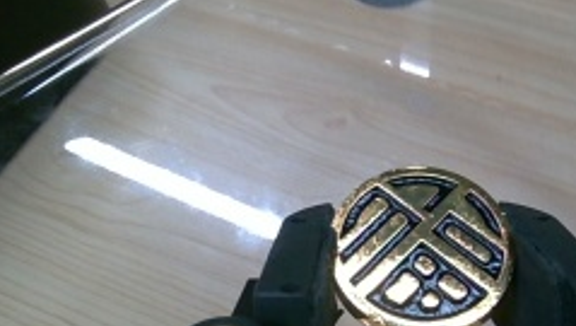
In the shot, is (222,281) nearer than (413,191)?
No

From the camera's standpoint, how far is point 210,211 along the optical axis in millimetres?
221

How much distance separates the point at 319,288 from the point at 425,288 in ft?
0.068

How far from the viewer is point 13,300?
21.5 centimetres

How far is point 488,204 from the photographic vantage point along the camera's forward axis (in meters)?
0.092

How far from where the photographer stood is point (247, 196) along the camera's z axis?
222 millimetres

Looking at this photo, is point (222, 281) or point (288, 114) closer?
point (222, 281)

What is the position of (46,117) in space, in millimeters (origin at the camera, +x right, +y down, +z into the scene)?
(-110, -20, 264)

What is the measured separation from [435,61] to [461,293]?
18.1 centimetres

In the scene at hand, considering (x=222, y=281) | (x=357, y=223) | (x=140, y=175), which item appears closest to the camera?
(x=357, y=223)

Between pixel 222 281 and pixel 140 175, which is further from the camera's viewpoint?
pixel 140 175

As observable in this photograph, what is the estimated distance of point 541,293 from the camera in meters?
0.074

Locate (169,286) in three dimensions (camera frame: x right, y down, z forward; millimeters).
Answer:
(-45, 48, 207)

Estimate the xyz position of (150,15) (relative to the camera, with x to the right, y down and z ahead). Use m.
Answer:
(-0.069, -0.075, 0.292)

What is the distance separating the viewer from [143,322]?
7.89 inches

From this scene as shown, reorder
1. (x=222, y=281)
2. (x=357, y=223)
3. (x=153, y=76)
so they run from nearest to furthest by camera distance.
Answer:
(x=357, y=223) → (x=222, y=281) → (x=153, y=76)

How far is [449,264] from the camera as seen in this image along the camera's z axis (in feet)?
0.285

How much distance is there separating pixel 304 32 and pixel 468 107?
91 millimetres

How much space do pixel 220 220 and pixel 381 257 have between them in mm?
135

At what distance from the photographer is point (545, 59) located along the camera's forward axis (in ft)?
0.771

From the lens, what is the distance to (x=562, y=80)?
227mm

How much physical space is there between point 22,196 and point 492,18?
23.1 centimetres

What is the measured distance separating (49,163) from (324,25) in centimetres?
14.2
